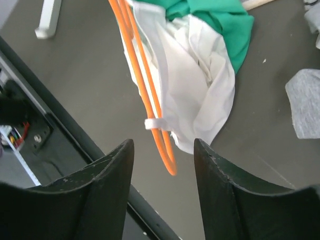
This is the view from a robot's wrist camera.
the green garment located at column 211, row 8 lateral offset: 64 mm to the right.
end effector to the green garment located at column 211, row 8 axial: 220 mm.
